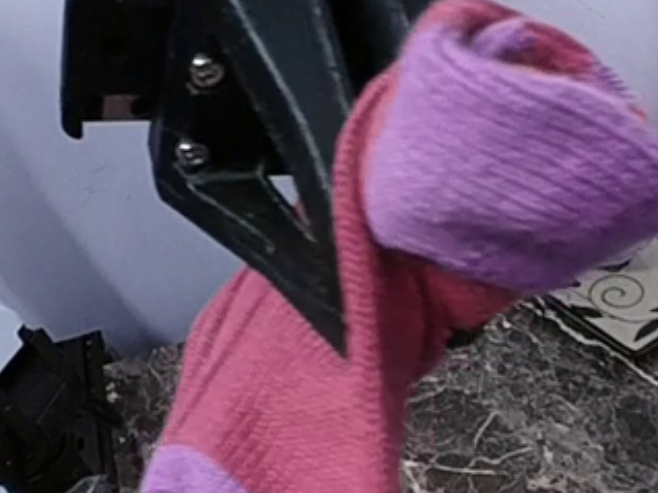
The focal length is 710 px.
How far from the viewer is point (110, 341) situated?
0.693m

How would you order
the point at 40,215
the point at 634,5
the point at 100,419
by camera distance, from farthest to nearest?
the point at 634,5, the point at 40,215, the point at 100,419

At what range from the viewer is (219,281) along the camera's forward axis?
70.0 cm

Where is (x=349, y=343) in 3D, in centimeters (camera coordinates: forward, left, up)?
(9.7, -0.3, -1.3)

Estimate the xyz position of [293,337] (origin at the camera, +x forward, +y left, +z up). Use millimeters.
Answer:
(121, 6, -16)

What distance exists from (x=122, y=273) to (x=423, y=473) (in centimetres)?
34.7

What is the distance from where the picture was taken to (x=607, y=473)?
444 millimetres

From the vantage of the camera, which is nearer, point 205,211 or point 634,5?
point 205,211

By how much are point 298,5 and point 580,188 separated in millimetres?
69

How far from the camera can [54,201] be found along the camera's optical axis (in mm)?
609

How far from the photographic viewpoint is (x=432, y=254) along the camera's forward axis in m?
0.087

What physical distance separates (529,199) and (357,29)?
8.1 cm

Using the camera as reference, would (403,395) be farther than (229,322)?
No

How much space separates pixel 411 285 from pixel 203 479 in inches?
1.96

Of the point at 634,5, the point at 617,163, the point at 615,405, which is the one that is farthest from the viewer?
the point at 634,5

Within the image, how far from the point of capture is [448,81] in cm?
7.0

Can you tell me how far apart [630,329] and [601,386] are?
0.202ft

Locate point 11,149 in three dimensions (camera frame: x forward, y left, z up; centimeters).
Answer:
(57.4, 27.9, 7.9)

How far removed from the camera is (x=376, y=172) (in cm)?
8.7

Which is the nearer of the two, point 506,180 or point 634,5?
point 506,180

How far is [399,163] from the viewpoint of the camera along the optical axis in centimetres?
8.1

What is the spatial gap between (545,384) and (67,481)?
1.182 feet

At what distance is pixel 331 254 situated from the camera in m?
0.107
